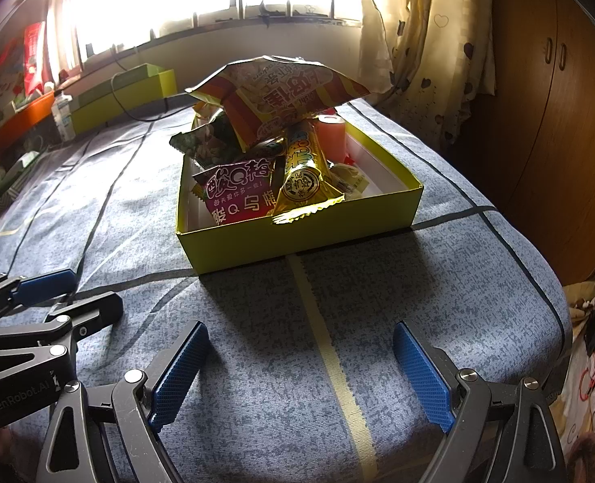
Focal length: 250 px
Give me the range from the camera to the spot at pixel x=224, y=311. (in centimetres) 12.3 cm
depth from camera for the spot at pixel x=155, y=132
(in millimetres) 327 mm
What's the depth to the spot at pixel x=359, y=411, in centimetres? 8.5 cm
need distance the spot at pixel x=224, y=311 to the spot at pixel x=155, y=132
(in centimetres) 35.0 cm
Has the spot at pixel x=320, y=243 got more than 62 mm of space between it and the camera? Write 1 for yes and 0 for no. 1
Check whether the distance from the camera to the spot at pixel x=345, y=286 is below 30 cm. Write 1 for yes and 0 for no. 1
